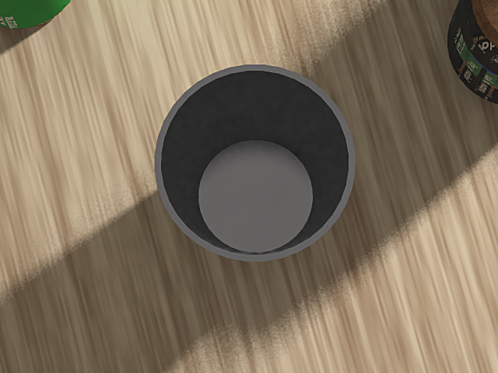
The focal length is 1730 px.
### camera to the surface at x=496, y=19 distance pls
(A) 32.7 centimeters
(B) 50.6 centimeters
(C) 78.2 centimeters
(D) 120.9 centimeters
C

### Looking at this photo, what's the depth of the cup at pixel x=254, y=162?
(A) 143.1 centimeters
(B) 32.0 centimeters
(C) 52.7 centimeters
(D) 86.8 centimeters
D

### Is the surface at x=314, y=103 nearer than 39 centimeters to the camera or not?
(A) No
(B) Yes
A

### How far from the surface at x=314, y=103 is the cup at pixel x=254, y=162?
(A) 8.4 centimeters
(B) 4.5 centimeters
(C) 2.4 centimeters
A

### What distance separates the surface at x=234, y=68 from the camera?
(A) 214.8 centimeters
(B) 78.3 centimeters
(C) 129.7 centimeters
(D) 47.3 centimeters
B

